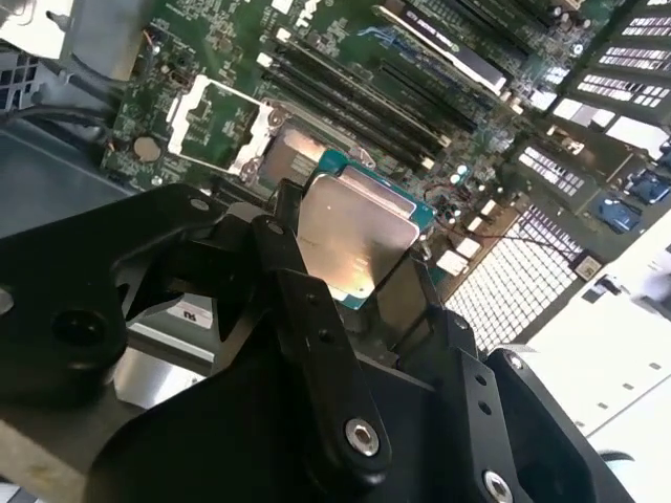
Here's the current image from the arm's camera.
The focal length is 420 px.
Operator: Find the distance between the spot at (176, 181) and the camera. Round it.
Robot: I'd say 0.35 meters.
Operator: From the spot at (526, 302), how far is the spot at (110, 370)? Round it.
Robot: Roughly 0.26 meters in a straight line.
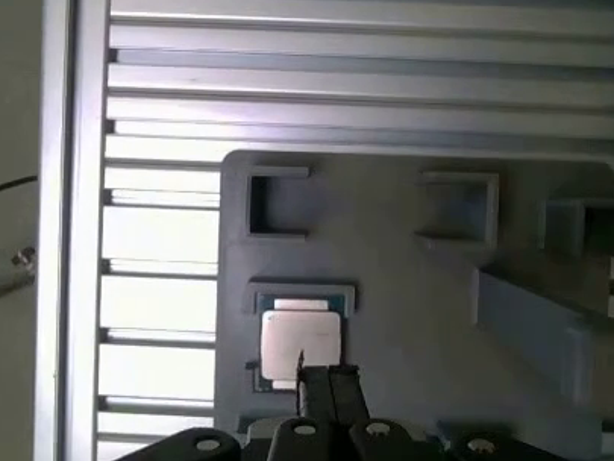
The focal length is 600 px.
Operator: Find the distance between the spot at (213, 76) and the camera. Round it.
Robot: I'd say 0.33 meters.
Operator: From the spot at (440, 8), how far is the spot at (3, 241)? Round it.
Robot: Roughly 1.07 meters in a straight line.
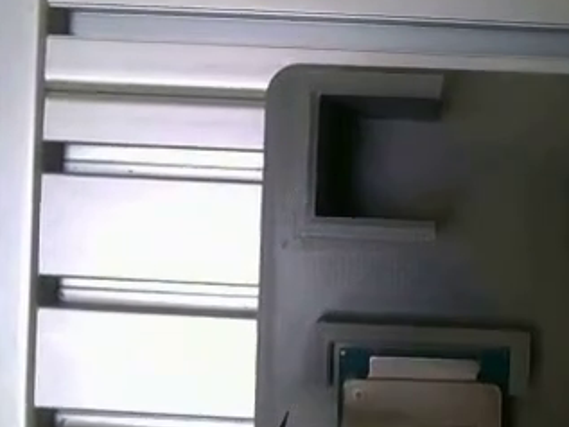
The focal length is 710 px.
Operator: Find the distance between the spot at (322, 327) and the camera. Round it.
Robot: I'd say 0.19 meters.
Operator: From the spot at (58, 268), how far is the spot at (322, 327)? Round it.
Robot: Roughly 0.08 meters in a straight line.
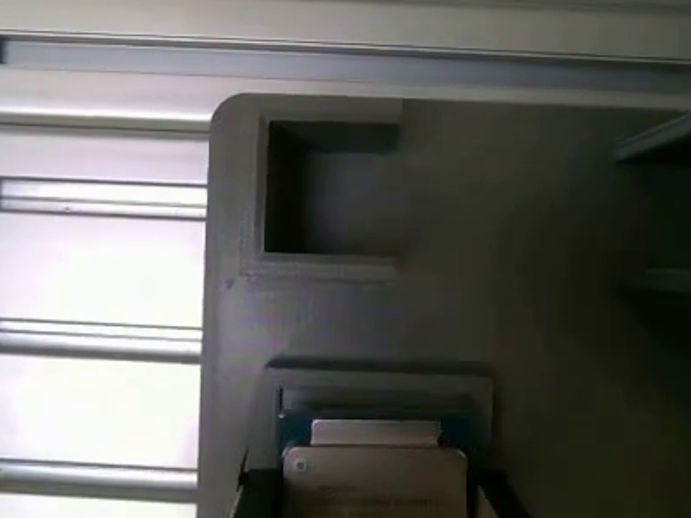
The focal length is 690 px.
Operator: Find the distance between the spot at (605, 254) and the camera. Round it.
Robot: I'd say 0.18 meters.
Operator: From the spot at (123, 31), how far is the spot at (187, 423)? Round it.
Robot: Roughly 0.11 meters in a straight line.
